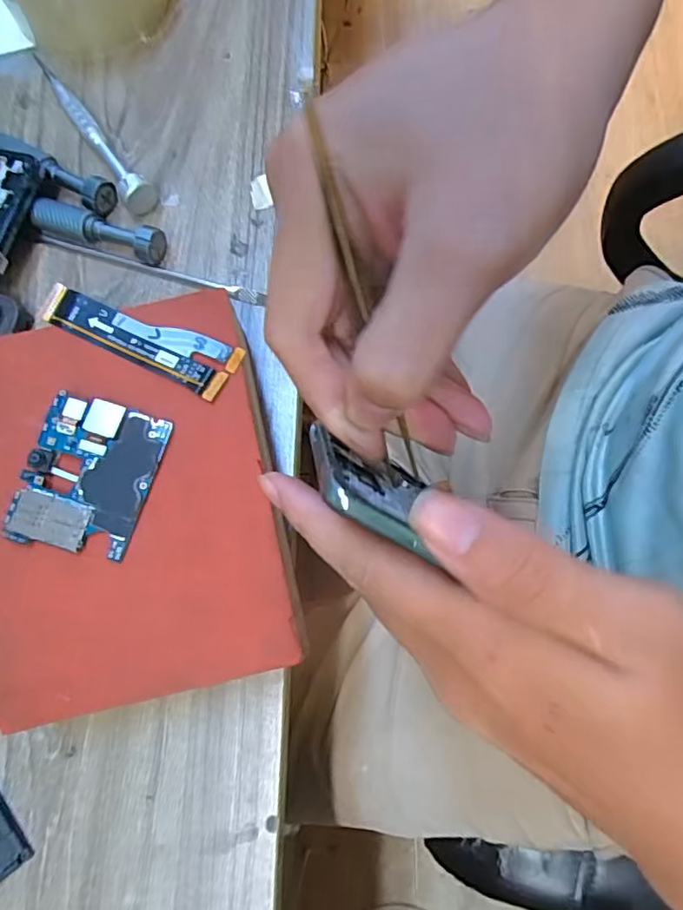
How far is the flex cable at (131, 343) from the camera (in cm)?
24.7
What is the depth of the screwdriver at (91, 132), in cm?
31.5
